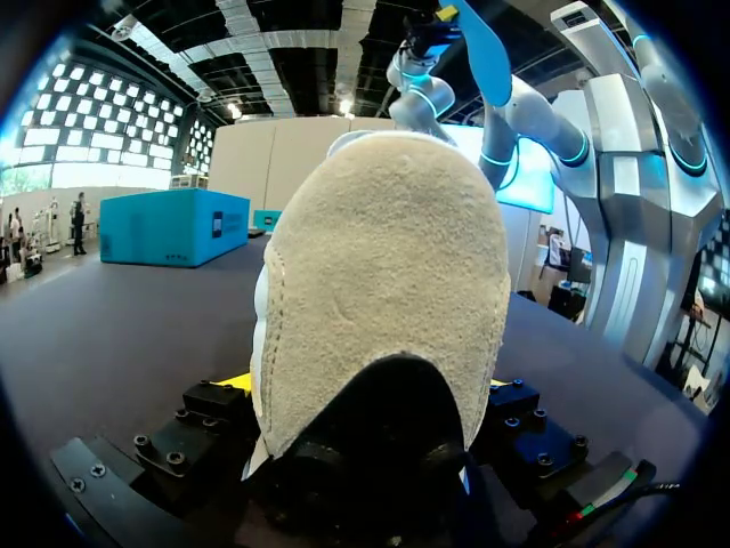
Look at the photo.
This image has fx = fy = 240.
> Need depth of the spot at (324, 73) from the camera. Answer in centimeters. Answer in JSON.
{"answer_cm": 371.1}
> Which would the camera see as farther away: the spot at (173, 399) or the spot at (330, 451)? Answer in JSON.
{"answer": "spot at (173, 399)"}
> Find how much deeper the spot at (299, 153) is than the spot at (556, 369) in this image. Answer in centimeters. Answer in JSON.
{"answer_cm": 194.1}
